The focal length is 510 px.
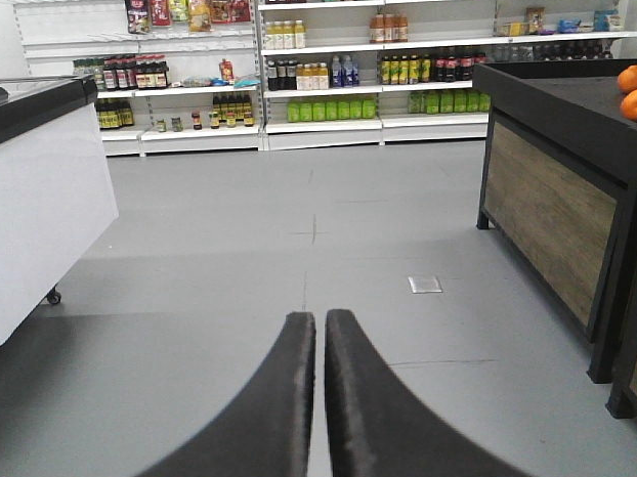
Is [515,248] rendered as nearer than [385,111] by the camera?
Yes

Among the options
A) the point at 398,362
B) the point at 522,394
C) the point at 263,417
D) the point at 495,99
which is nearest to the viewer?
the point at 263,417

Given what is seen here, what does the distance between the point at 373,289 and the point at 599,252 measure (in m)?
0.822

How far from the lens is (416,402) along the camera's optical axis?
8.0 cm

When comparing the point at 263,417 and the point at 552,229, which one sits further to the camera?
the point at 552,229

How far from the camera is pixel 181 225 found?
266.4cm

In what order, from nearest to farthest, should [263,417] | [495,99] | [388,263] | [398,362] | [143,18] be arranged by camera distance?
[263,417] → [398,362] → [495,99] → [388,263] → [143,18]

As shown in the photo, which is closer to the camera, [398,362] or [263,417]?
[263,417]

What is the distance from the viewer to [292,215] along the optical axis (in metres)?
2.718

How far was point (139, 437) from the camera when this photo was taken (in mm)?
1363

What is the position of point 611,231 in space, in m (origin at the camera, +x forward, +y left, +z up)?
(1.337, -0.763, 0.018)

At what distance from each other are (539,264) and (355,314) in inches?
26.35

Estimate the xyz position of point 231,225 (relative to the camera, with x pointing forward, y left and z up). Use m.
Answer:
(2.636, 0.451, 0.066)

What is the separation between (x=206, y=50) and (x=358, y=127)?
135.9 centimetres

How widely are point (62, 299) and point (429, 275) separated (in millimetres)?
1464

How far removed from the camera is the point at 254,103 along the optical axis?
13.404 feet

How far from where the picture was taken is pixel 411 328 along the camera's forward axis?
174.6 centimetres

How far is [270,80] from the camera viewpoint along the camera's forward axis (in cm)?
388.2

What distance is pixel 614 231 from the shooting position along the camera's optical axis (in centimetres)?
132.5

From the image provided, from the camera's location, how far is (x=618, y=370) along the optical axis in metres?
1.334

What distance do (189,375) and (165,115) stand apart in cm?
306.4

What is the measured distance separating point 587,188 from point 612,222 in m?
0.152

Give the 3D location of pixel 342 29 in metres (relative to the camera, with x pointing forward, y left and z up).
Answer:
(3.926, -0.187, 1.635)
